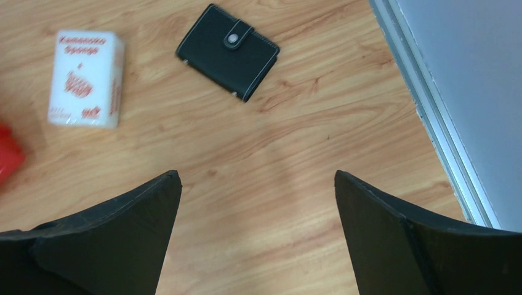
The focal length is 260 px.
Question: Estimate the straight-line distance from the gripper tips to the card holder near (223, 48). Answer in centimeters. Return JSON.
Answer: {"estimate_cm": 21.5}

